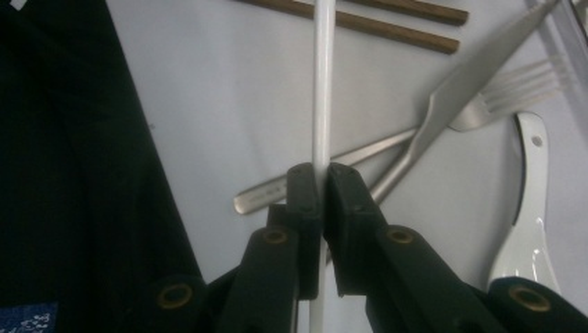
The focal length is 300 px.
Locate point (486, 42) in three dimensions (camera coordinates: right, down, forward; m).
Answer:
(0.118, -0.076, 0.183)

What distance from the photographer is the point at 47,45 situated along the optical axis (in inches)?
8.39

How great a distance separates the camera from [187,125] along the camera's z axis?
6.77 inches

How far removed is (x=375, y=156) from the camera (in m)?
0.174

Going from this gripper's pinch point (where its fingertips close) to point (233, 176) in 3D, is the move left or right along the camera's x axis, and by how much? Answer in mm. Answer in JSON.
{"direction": "left", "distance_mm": 43}

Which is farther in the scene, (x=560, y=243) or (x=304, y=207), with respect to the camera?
(x=560, y=243)

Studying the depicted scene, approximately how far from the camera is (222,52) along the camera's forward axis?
0.175 meters

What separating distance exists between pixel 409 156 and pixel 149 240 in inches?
6.84

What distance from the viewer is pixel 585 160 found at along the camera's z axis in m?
0.181

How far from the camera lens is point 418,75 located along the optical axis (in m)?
0.180

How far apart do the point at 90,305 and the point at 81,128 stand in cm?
12.4

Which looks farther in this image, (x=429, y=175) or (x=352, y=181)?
(x=429, y=175)

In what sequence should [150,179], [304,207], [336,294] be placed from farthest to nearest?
[150,179]
[336,294]
[304,207]

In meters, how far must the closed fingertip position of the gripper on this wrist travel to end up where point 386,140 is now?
0.077

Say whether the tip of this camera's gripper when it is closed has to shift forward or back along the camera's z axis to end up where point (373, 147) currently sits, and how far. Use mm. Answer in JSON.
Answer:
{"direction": "forward", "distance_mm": 60}

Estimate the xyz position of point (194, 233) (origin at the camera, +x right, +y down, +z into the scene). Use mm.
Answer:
(-55, 38, 169)

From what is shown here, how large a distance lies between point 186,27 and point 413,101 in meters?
0.141

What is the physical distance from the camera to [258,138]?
0.569ft

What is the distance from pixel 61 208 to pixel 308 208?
0.640 ft

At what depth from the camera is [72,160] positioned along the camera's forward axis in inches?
8.30

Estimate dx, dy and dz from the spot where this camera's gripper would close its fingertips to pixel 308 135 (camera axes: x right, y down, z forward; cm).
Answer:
(0.0, -2.5, 6.2)

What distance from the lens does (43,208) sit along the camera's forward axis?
7.38 inches

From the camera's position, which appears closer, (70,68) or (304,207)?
(304,207)

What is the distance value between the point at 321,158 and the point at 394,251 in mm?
33

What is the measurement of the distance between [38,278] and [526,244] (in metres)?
0.283

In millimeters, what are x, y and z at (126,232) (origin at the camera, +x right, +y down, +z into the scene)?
(-114, 45, 205)

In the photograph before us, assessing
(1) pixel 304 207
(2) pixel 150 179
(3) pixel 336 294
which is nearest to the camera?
(1) pixel 304 207
